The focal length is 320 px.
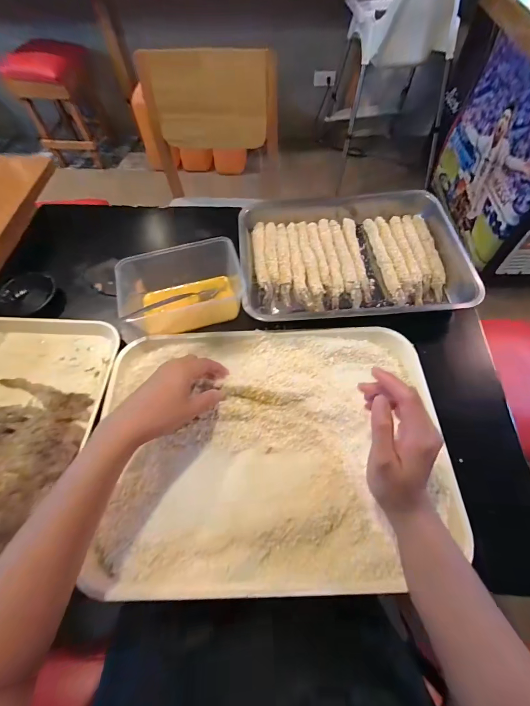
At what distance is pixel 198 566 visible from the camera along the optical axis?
0.334 meters

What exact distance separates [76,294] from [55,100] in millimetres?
2060

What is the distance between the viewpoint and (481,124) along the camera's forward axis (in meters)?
1.349

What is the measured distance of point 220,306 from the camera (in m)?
0.507

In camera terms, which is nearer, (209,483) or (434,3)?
(209,483)

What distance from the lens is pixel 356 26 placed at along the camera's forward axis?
5.002 ft

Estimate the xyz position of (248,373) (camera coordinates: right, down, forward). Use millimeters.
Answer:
(-22, 27, 422)

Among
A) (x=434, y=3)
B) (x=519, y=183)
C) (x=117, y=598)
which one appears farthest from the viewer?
(x=434, y=3)

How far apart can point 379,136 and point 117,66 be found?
153.4 cm

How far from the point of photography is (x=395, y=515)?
0.975 feet

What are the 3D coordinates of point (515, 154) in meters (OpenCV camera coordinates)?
(0.894, -0.711, 1.152)

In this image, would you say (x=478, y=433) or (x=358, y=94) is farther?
(x=358, y=94)

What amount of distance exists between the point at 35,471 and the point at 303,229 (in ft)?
1.753

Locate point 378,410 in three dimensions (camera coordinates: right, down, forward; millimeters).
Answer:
(102, 52, 290)

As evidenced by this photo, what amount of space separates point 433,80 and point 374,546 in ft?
6.741

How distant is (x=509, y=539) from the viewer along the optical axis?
1.237 feet

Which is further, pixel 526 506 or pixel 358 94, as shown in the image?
pixel 358 94

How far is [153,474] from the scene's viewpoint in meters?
0.386

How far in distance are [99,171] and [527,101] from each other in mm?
2221

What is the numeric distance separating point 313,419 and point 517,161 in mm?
1353

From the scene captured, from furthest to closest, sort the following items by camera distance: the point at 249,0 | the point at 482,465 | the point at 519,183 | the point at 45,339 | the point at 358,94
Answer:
the point at 249,0, the point at 358,94, the point at 519,183, the point at 45,339, the point at 482,465

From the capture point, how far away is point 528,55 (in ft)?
3.598

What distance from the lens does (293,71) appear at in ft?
6.264
